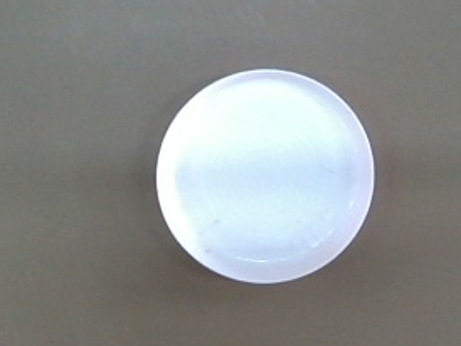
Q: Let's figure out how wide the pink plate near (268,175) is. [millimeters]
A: 186mm
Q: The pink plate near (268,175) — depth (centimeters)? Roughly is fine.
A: 57cm
